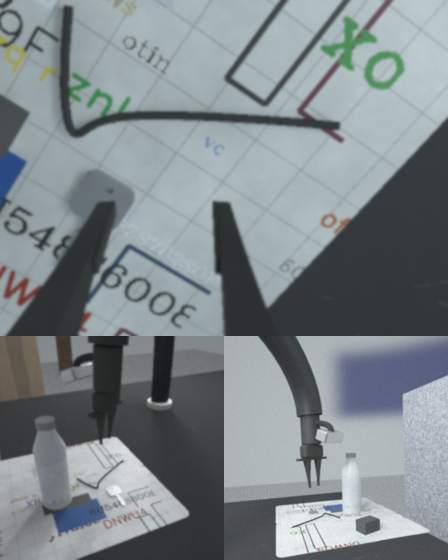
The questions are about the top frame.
The distance separating point (269, 179) and the key at (99, 191) is roughly 3.1 in.
The range from the camera to the key at (99, 191) is 8.5 in.
Relative to the camera, point (269, 179) sits at a depth of 8.6 in.
The camera is separated from point (331, 187) by 8.7 in.
Looking through the camera, point (341, 193) is about 8.8 in away.
